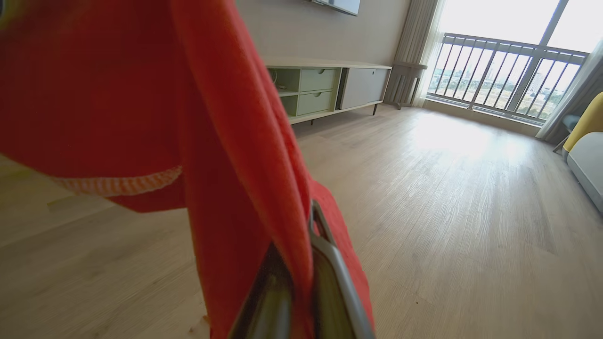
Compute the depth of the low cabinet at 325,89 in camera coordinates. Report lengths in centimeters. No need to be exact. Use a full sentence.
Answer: From the viewpoint of this photo, the low cabinet at 325,89 is 173 cm away.
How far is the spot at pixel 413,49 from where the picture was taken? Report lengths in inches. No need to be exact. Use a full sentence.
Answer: The distance between the lens and the spot at pixel 413,49 is 114 in.
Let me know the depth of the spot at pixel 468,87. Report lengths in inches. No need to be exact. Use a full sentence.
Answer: From the viewpoint of this photo, the spot at pixel 468,87 is 125 in away.
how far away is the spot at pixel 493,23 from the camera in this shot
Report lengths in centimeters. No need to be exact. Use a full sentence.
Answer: The spot at pixel 493,23 sits 289 cm from the camera.
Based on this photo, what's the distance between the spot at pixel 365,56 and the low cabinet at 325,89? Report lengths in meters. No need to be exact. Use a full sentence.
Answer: Between the spot at pixel 365,56 and the low cabinet at 325,89, the distance is 1.16 m.
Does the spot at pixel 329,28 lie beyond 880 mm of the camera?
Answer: Yes.
